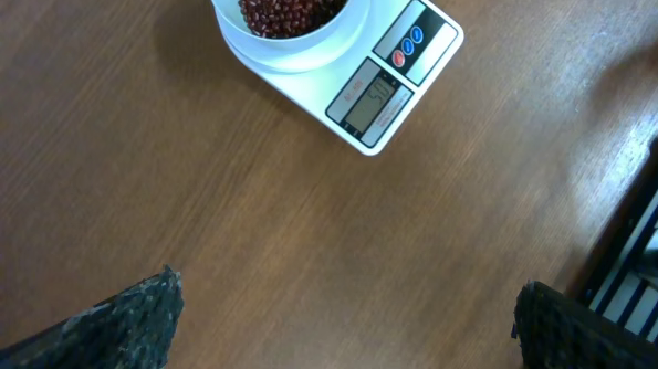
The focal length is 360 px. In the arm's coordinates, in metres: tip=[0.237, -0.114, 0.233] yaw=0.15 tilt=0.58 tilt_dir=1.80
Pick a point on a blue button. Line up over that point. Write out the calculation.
Blue button: at (416, 32)
Where the gripper would land: (366, 238)
Offset right in the image ≈ 0.047 m
Offset up in the image ≈ 0.192 m
Image right, in the arm's axes = (cos(yaw), sin(yaw)) = (cos(0.15), sin(0.15)) = (0.989, 0.149)
Image up, in the arm's axes = (-sin(yaw), cos(yaw)) = (-0.149, 0.989)
Move = offset right · image right + offset up · image up = 0.047 · (0.989, 0.149) + 0.192 · (-0.149, 0.989) = (0.018, 0.197) m
Target = tip + move = (0.237, -0.114) + (0.018, 0.197) = (0.255, 0.083) m
Length of the move = √(0.018² + 0.197²) = 0.198 m
Lined up before the move (within 0.02 m)? 0.198 ≥ 0.02, so no
